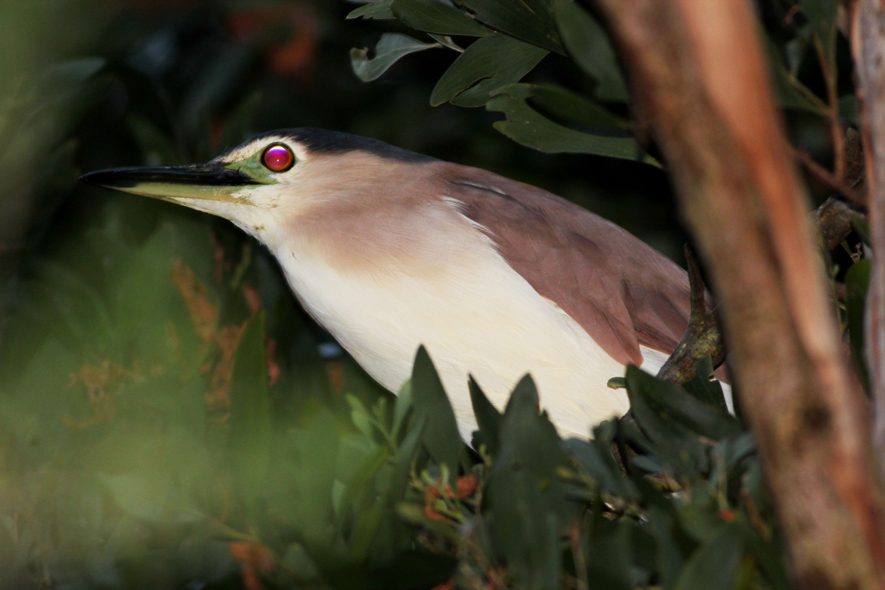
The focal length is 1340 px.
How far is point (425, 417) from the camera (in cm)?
49.1
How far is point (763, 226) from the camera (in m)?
0.391
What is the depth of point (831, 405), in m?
0.391
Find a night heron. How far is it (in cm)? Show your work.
Location: (445, 265)
Edge pixels: (91, 172), (671, 349)
Span in pixels = sqrt((671 - 91)^2 + (349 - 172)^2) = 606 px
Real span: about 31.0 cm
Depth = focal length * real span / span in pixels = 1340 * 31.0 / 606 = 68.5 cm
